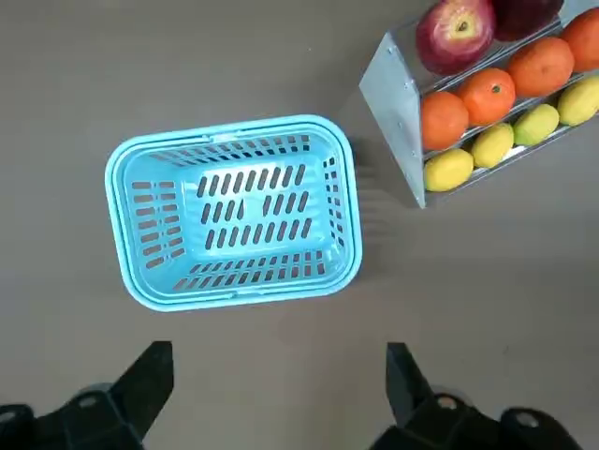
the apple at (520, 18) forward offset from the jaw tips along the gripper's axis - 25 centimeters.
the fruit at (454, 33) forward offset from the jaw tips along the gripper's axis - 24 centimeters.
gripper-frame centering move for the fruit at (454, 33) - 16 centimeters right and 22 centimeters up.
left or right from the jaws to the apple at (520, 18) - Right.
